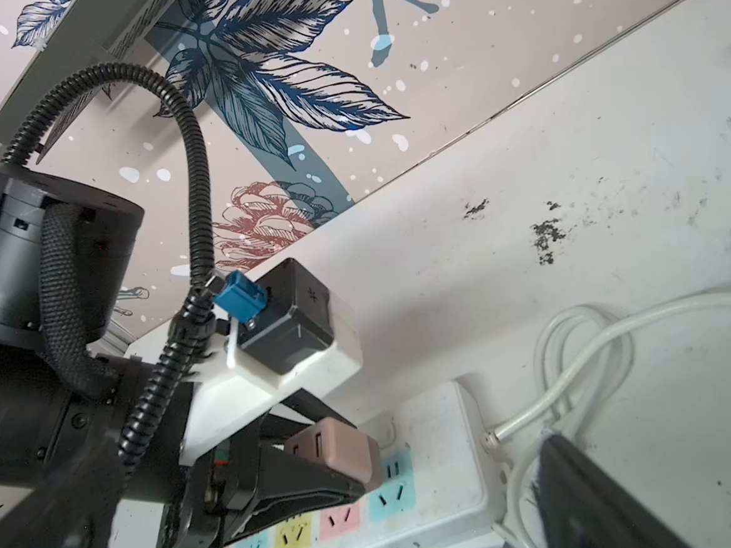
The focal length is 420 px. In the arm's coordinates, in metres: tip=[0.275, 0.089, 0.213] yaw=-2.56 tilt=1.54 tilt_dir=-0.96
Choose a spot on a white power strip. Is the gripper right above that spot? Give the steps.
White power strip: at (436, 504)
Where the gripper would land: below the image
Error right in the image ~ -0.054 m
Error up in the image ~ 0.078 m
Image right, in the arm's axes = (cos(yaw), sin(yaw)) = (cos(-2.56), sin(-2.56)) = (-0.836, -0.549)
Image up, in the arm's axes = (-sin(yaw), cos(yaw)) = (0.549, -0.836)
Move = error right * image right + error up * image up = -0.054 * (-0.836, -0.549) + 0.078 * (0.549, -0.836) = (0.088, -0.036) m
New position = tip + move = (0.275, 0.089) + (0.088, -0.036) = (0.363, 0.053) m
Length of the move = sqrt(0.088**2 + (-0.036)**2) = 0.095 m
Lined up (within 0.02 m)? 0.095 >= 0.02, so no
